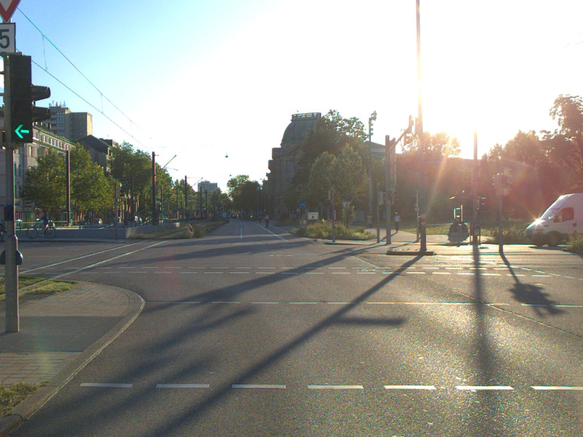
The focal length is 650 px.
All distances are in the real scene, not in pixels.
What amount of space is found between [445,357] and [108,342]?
3.96 m

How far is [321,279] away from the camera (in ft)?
53.6

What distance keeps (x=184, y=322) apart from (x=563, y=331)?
17.4 feet

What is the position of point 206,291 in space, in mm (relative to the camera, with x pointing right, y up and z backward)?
(-1757, -1431, -13359)

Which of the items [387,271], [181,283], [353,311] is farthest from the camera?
[387,271]

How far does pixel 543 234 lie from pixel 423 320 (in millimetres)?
27933

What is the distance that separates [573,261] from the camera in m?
22.8

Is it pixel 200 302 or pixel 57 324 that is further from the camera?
pixel 200 302

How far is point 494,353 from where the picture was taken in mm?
7594

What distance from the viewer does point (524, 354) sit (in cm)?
755

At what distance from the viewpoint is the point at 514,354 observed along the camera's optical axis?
755cm

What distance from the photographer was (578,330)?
9320 mm

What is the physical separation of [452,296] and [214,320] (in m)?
5.50

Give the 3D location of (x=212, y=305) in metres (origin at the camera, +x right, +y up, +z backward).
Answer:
(-1.38, -1.45, -11.48)

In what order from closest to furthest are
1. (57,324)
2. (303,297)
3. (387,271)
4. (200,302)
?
(57,324), (200,302), (303,297), (387,271)

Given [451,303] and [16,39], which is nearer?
[16,39]

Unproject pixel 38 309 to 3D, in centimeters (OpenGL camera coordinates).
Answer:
(-415, -143, -1058)

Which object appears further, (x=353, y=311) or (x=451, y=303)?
(x=451, y=303)

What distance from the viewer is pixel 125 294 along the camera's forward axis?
12.6 m

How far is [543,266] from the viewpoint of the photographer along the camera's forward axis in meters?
20.6

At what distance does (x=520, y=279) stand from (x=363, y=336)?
9.80m

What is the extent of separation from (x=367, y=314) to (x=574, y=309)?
381 cm

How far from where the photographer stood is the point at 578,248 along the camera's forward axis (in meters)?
27.8
